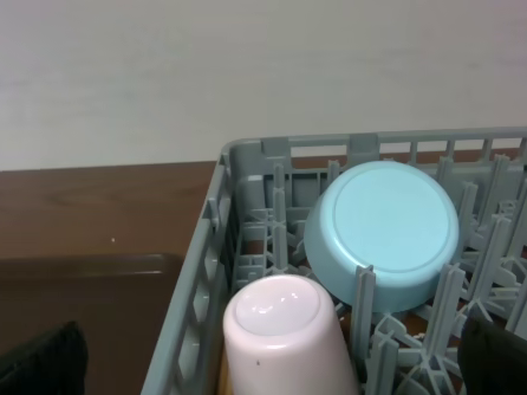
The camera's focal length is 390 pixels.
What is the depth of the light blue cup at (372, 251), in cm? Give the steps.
True size ≈ 10.8 cm
Opposite edges: (346, 301), (415, 170)
Size in the image = √((415 − 346)² + (301 − 170)²) = 148 px
Depth = focal length × true size / size in the image = 390 × 10.8 / 148 = 28.5 cm
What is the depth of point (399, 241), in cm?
25.9
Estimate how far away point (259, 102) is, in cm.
56.7
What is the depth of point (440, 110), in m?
0.56
